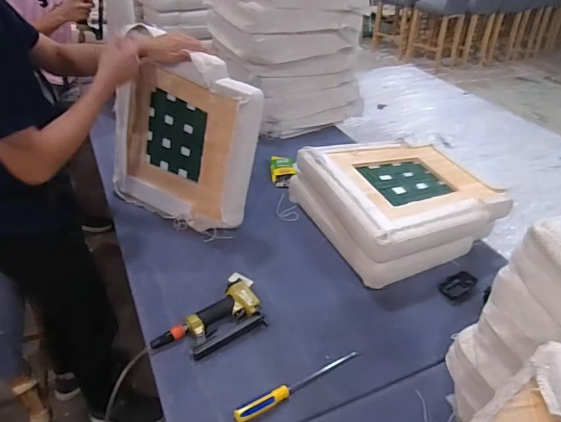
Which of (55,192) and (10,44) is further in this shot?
(55,192)

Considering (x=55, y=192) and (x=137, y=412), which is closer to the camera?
(x=55, y=192)

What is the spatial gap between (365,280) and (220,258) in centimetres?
41.3

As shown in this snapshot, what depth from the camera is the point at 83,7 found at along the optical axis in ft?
6.12

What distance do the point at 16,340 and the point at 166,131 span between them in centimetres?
70.6

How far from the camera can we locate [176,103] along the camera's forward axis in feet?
4.16

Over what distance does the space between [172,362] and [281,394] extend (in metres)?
0.25

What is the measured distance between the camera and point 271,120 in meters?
1.89

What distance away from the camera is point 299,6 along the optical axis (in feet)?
5.57

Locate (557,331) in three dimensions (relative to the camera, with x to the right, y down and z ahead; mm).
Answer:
(390, 170, 616)

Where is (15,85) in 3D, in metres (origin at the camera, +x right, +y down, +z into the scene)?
(-0.561, -0.266, 0.924)

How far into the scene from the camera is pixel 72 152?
1020 mm

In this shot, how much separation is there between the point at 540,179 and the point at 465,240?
1.06 m

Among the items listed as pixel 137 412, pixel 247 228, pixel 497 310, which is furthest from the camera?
pixel 137 412

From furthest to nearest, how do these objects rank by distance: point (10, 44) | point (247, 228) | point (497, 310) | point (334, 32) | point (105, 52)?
1. point (334, 32)
2. point (247, 228)
3. point (105, 52)
4. point (10, 44)
5. point (497, 310)

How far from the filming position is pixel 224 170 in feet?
3.93

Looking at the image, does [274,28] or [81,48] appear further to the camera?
[274,28]

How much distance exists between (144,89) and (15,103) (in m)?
0.43

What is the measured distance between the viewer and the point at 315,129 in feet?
6.57

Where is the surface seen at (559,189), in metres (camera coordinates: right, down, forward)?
(1.267, -0.098, 1.986)

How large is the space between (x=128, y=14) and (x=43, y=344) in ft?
4.54

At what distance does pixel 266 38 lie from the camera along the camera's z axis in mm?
1711

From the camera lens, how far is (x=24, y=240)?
117.1cm
